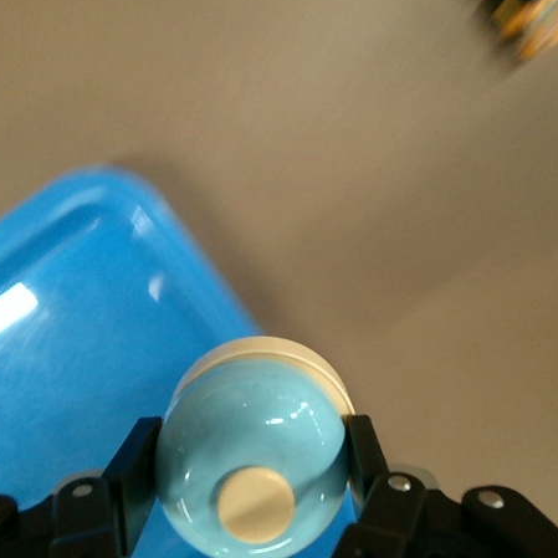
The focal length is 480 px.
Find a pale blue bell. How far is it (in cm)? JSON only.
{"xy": [251, 440], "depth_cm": 13.2}
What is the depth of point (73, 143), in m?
0.244
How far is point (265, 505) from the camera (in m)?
0.128
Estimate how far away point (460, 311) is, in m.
0.281
